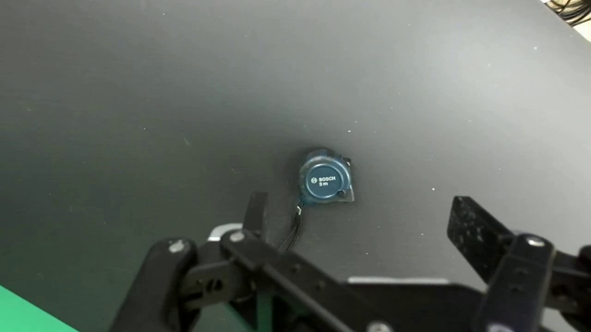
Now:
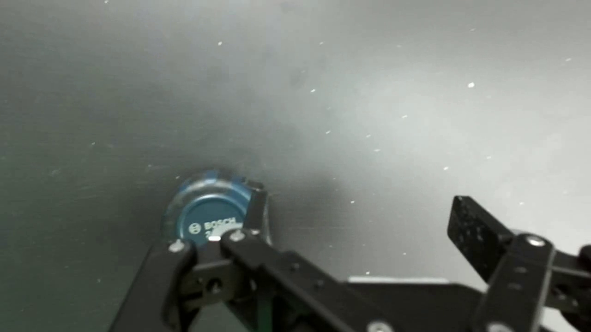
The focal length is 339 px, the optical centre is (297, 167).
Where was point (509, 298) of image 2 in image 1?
on the gripper
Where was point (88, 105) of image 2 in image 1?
[230, 214]
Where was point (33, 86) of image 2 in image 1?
[206, 208]
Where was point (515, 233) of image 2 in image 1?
on the gripper
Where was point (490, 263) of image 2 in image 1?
on the gripper
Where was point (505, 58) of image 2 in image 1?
[455, 172]
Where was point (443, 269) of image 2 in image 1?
hidden
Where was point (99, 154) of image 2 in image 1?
hidden
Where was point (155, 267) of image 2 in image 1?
on the gripper
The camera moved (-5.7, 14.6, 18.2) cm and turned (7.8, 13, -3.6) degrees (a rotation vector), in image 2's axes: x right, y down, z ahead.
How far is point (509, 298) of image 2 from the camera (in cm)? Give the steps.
Same point in image 1: it moves with the camera, so can't triangulate
Depth: about 8.0 cm
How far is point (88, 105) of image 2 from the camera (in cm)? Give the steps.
Same point in image 1: (230, 214)
Lens distortion: small
Corrected for the turn = (230, 214) rotated by (-7.8, -13, 3.6) degrees = (137, 261)
Parallax in y = 261 - 105 = 156 px
Pixels from centre = 261 - 167 = 94 px
Depth = (focal length * move down - pixels from centre * move ahead) / parallax = (339 * 14.6 - 94 * 18.2) / 156 = (4949.4 - 1710.8) / 156 = 3238.6 / 156 = 20.8 cm
